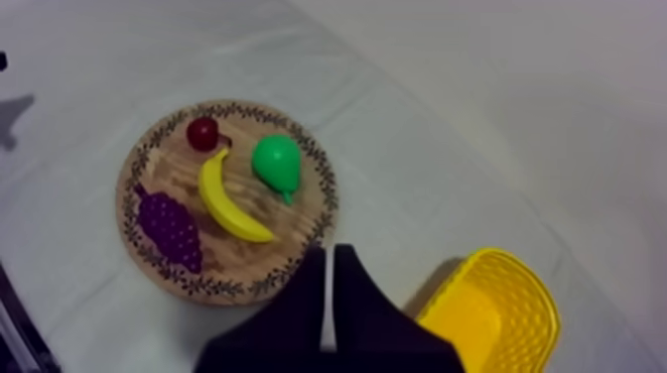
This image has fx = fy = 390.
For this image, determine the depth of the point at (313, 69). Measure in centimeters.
Roughly 63.2 centimeters from the viewpoint.
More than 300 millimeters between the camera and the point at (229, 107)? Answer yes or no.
Yes.
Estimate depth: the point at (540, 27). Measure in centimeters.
I'd say 47.4 centimeters.
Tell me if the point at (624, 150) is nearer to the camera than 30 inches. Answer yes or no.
Yes.
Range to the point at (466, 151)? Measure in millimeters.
641 millimeters.
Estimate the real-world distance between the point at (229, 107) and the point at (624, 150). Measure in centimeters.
Just about 60.9 centimeters.
